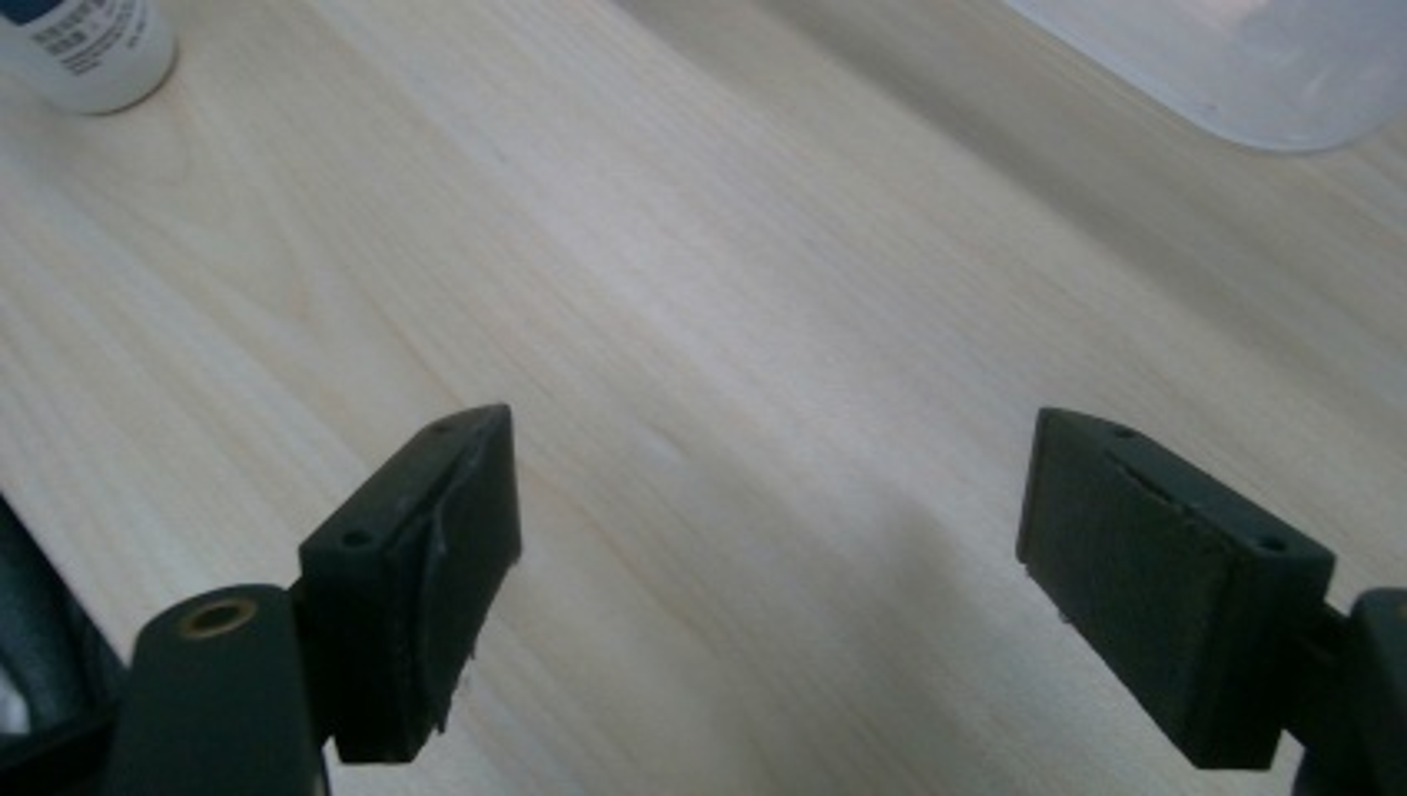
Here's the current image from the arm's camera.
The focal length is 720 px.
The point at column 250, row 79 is 0.0 centimetres above the table.
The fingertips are 2.1 centimetres off the table.
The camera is 13.1 centimetres above the table.
